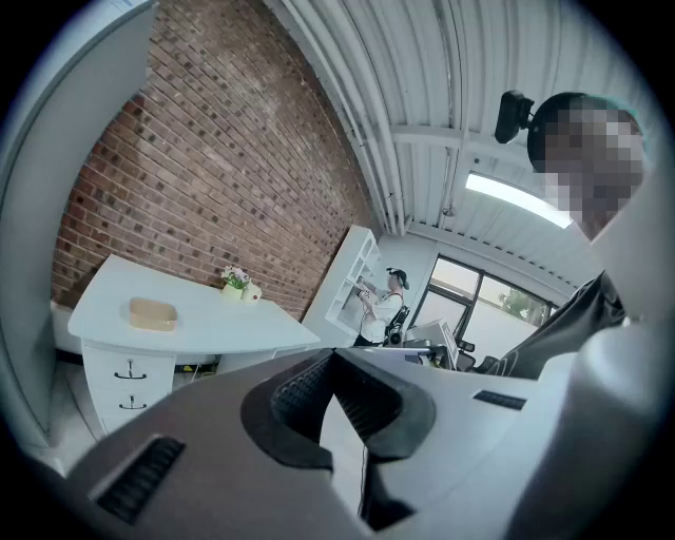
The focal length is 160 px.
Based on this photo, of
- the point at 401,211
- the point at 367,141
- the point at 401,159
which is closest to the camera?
the point at 367,141

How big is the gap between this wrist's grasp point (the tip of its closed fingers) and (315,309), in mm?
1652

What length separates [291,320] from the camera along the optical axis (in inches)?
43.98

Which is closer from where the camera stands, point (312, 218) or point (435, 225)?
point (312, 218)

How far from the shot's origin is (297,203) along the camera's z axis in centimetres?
120.6

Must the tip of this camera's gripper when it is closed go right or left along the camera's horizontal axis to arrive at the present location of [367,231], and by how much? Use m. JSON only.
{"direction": "right", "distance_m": 0.357}

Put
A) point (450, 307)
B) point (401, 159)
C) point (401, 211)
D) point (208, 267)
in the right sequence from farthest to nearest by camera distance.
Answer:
1. point (450, 307)
2. point (401, 211)
3. point (401, 159)
4. point (208, 267)

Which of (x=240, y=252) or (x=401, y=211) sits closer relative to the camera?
(x=240, y=252)

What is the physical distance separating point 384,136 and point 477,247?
244.0 centimetres

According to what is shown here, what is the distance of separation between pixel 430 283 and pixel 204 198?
315.0 centimetres

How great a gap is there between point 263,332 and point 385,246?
8.621 ft

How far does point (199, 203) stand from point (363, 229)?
5.109ft

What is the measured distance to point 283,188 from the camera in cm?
105.0

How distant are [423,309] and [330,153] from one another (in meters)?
2.682

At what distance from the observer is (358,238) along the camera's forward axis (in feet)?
5.864

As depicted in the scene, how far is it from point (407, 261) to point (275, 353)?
2.567m

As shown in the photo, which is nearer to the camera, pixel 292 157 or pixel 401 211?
pixel 292 157

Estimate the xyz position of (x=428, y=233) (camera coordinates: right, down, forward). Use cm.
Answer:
(169.3, -66.3, 261.9)

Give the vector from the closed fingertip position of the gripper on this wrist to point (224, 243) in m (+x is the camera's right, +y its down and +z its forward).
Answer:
(-0.693, -0.219, 0.745)

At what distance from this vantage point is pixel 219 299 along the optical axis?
79.3 centimetres

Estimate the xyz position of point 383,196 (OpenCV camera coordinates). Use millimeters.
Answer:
(669, -1031, 2068)

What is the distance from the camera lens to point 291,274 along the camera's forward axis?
1.439 metres

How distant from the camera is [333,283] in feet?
5.648

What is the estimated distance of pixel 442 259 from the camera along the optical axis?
2627 millimetres

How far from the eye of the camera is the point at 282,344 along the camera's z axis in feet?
2.457

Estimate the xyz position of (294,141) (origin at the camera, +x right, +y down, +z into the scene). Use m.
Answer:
(-0.297, -0.933, 0.954)

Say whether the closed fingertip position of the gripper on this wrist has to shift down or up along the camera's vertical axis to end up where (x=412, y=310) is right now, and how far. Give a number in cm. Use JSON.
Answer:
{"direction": "down", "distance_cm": 62.4}
